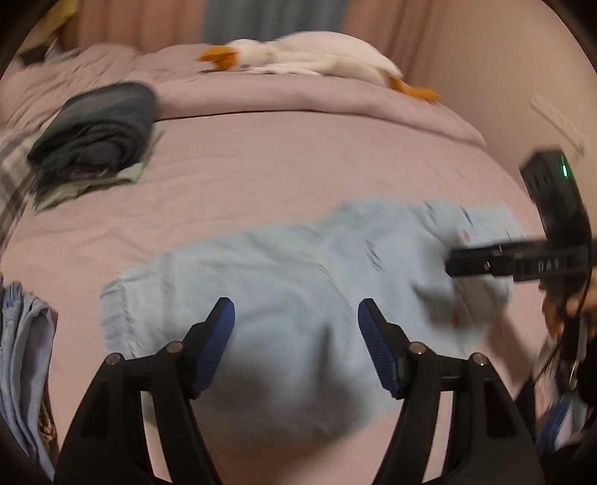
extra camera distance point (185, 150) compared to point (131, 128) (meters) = 0.096
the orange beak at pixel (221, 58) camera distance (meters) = 0.462
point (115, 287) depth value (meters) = 0.148
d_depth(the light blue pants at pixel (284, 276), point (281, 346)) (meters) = 0.036
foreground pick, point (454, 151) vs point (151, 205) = point (151, 205)
